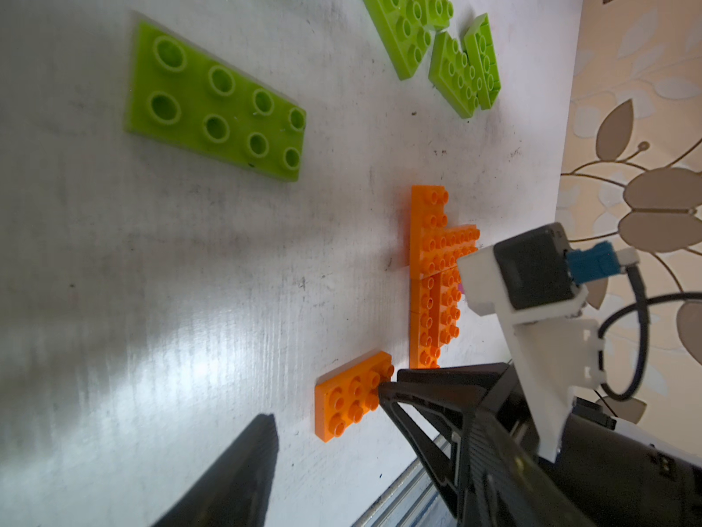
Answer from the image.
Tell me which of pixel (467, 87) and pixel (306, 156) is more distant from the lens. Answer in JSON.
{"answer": "pixel (467, 87)"}

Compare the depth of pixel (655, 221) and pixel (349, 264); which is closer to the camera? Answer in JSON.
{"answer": "pixel (349, 264)"}

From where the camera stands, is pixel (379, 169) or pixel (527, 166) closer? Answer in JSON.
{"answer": "pixel (379, 169)"}

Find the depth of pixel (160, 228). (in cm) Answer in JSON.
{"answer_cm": 11.4}

